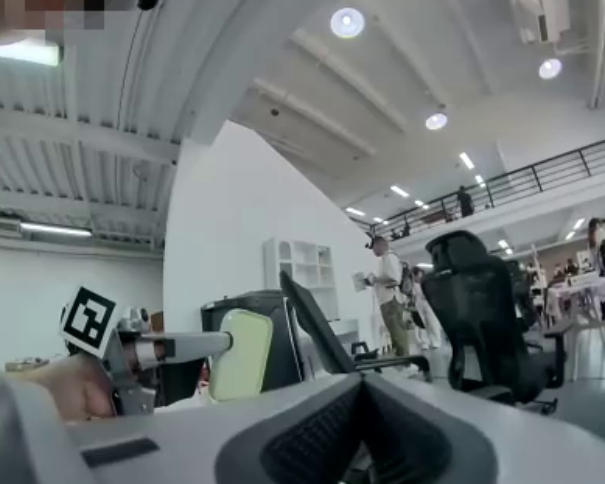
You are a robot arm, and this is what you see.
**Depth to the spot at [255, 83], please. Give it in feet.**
I'd estimate 16.8 feet.

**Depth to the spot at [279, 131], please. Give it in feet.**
I'd estimate 21.0 feet.

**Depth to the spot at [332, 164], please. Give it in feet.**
I'd estimate 24.8 feet.

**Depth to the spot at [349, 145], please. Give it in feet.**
I'd estimate 22.5 feet.

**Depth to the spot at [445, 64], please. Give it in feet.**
I'd estimate 13.5 feet.

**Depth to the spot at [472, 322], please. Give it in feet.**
I'd estimate 2.5 feet.

